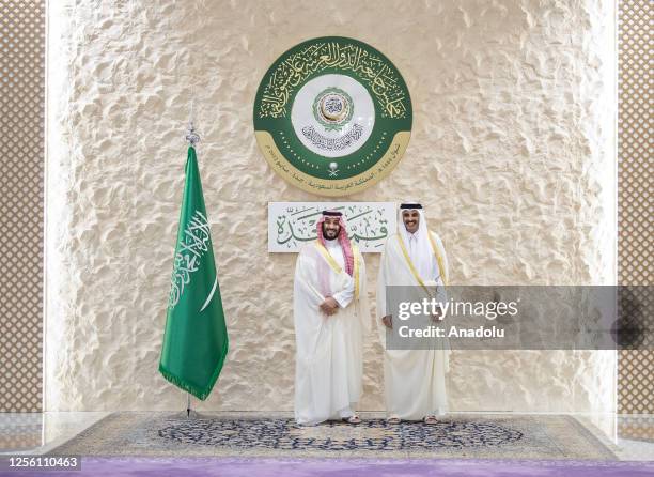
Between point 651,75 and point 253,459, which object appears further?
point 651,75

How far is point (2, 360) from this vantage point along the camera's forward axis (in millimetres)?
6270

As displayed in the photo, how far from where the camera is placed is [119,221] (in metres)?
6.29

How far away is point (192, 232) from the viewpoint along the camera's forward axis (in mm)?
5859

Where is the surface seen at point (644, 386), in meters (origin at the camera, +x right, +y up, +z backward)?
(2.07, -0.97, -6.25)

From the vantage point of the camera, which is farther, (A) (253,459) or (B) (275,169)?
(B) (275,169)

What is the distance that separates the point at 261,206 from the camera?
6273 millimetres

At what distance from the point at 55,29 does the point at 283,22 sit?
60.0 inches

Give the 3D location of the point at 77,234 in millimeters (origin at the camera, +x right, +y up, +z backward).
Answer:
(-1635, 25, -6281)

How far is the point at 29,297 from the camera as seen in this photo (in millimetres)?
6281

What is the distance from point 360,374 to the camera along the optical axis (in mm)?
5684

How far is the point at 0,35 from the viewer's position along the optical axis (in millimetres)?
6352

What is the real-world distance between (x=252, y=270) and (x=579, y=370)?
222cm

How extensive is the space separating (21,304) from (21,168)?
35.0 inches

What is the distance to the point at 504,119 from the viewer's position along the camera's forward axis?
627 centimetres

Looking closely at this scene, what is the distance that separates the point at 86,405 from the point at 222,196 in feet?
5.33

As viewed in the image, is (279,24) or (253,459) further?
(279,24)

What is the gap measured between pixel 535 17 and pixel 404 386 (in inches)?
101

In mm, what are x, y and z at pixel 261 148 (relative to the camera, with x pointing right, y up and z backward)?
(-430, 591, -6277)

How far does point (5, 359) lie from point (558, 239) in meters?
3.69

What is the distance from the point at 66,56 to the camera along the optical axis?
6.33 meters
